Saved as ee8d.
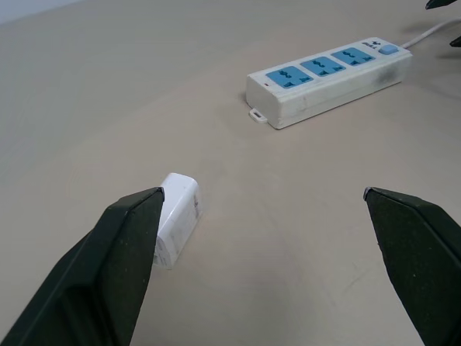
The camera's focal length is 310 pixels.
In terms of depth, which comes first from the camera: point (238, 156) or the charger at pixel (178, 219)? Of point (238, 156) and the charger at pixel (178, 219), the one in front from the camera's view is the charger at pixel (178, 219).
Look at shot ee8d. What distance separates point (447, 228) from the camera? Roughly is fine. Point (447, 228) is at a depth of 68mm.
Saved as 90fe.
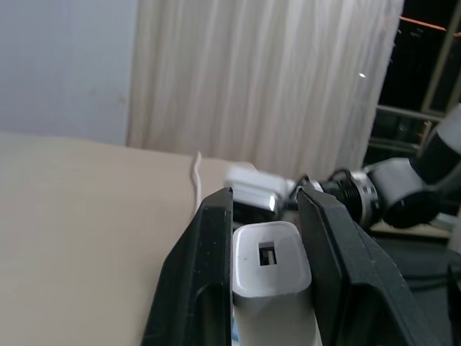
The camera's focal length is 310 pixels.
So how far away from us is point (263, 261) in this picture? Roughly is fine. From the viewpoint of this photo, point (263, 261) is 81mm away.
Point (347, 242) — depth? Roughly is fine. Looking through the camera, point (347, 242) is about 67mm away.
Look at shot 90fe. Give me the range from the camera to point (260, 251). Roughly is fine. Relative to the camera, point (260, 251) sits at a depth of 84mm.
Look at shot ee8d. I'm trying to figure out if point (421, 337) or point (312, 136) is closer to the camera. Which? Comparing point (421, 337) with point (312, 136), the nearer to the camera is point (421, 337).
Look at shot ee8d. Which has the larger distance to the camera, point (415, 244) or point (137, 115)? Seen from the camera, of point (415, 244) and point (137, 115) the further one is point (137, 115).
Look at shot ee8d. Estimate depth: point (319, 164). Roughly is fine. Measured from the camera, point (319, 164) is 242mm away.
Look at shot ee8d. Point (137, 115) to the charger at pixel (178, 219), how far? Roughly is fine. Between point (137, 115) and the charger at pixel (178, 219), the distance is 159mm.
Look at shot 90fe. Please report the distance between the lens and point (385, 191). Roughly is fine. The z-distance from the camera to point (385, 191) is 340mm.
